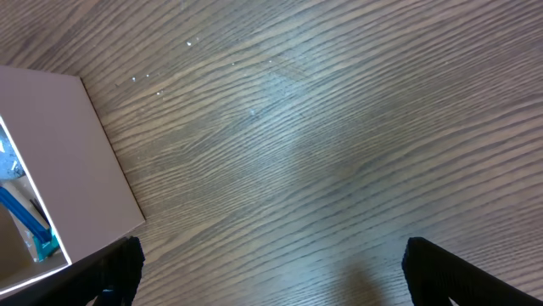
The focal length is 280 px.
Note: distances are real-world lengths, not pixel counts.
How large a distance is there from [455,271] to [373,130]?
21.4 centimetres

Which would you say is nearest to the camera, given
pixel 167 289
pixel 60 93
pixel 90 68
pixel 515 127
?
pixel 515 127

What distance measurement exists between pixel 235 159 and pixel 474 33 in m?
0.252

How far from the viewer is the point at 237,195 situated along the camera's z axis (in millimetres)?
303

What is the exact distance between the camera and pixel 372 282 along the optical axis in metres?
0.289

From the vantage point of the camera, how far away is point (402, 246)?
27.8 centimetres

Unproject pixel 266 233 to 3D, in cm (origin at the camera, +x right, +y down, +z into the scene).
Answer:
(-0.2, 8.9, 30.3)

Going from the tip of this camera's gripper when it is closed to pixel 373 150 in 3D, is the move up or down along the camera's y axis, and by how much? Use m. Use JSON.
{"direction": "up", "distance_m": 0.036}

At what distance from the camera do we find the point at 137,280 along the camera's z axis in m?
0.094

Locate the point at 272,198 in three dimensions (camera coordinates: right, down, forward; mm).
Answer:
(4, 50, 296)

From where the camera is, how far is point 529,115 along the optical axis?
243mm

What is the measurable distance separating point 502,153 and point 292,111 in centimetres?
19.8

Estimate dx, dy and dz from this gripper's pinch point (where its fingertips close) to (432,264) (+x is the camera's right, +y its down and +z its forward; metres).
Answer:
(0.047, -0.003, -0.017)

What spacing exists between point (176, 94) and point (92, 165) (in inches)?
4.49

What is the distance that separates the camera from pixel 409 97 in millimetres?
258

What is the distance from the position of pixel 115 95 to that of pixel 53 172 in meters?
0.110

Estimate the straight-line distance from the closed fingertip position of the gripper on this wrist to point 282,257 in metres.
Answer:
0.224

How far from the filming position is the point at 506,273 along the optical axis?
26.4 cm

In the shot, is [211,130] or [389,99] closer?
[389,99]

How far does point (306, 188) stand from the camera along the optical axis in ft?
0.944

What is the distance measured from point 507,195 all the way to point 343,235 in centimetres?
15.6

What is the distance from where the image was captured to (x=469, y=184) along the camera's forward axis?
0.851 feet

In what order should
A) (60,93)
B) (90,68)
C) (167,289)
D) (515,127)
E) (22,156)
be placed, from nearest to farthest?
(22,156) → (515,127) → (60,93) → (90,68) → (167,289)

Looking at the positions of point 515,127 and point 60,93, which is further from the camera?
point 60,93

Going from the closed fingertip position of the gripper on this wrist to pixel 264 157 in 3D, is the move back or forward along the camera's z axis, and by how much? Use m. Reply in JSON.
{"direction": "forward", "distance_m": 0.197}

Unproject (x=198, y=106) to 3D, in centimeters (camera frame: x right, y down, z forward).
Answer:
(-7.5, -4.9, 29.7)

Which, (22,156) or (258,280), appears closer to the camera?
(22,156)
